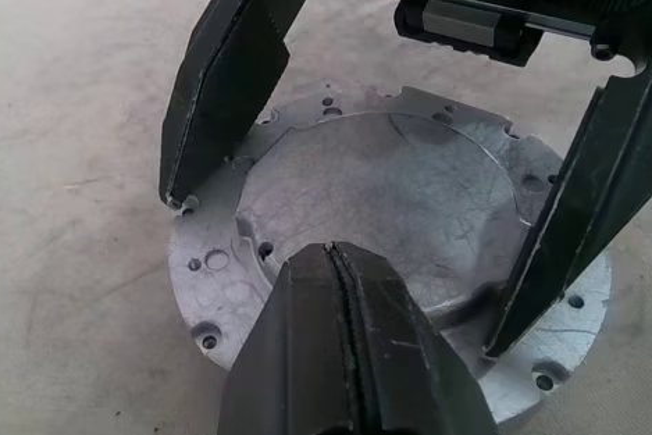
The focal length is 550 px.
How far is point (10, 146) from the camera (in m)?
0.181
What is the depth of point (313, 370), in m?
0.062
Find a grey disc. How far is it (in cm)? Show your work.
Location: (419, 177)
Opposite edges: (186, 202), (609, 285)
Apparent size = √((609 − 186)² + (285 − 202)²) = 431 px
Physical size ≈ 9.3 cm
Depth = focal length × physical size / apparent size = 550 × 9.3 / 431 = 11.9 cm
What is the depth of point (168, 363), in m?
0.127
